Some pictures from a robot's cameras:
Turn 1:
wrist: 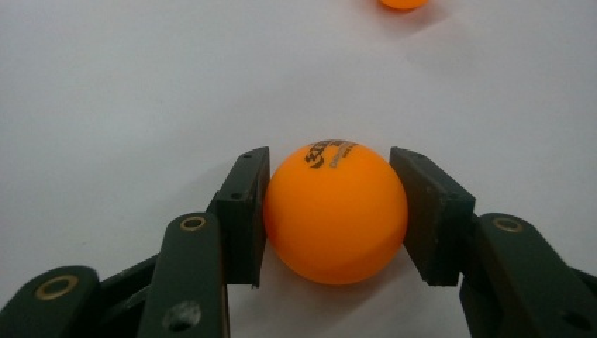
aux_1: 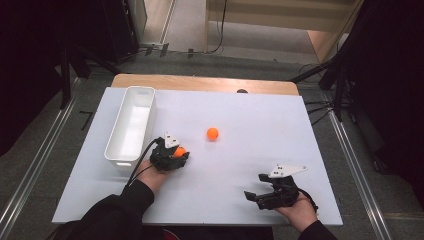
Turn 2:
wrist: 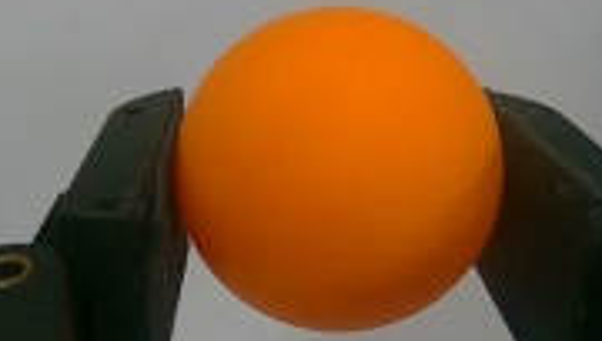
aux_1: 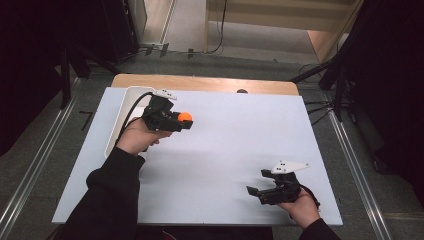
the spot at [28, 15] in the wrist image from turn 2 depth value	0.26 metres.
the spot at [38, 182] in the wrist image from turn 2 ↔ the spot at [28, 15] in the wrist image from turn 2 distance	0.07 metres.
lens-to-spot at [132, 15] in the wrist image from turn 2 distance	0.27 metres.
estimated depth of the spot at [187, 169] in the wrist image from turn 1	0.12 metres.
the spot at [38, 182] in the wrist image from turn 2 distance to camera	0.24 metres.
